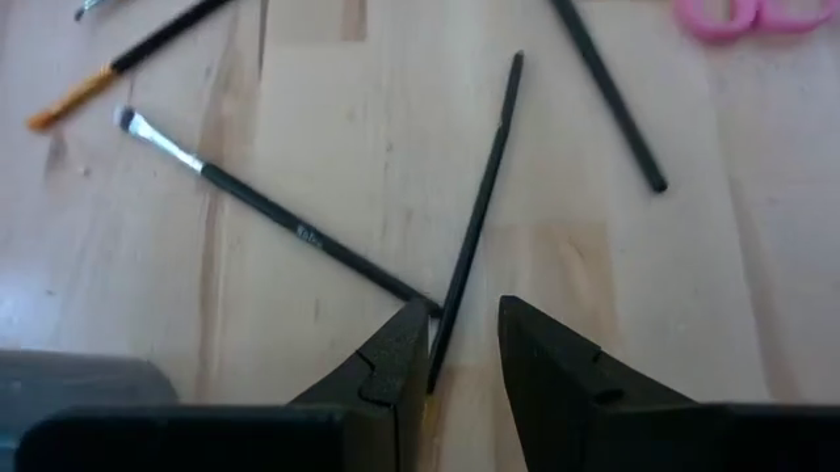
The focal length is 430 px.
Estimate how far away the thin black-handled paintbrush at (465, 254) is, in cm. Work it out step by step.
Physical size ≈ 12.6 cm
Endpoints: (427, 391), (523, 54)
Apparent size = sqrt((523 - 427)^2 + (391 - 54)^2) = 350 px
Depth = focal length * physical size / apparent size = 430 * 12.6 / 350 = 15.5 cm
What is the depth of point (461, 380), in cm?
13.5
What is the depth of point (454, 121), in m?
0.16
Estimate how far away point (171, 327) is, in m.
0.14
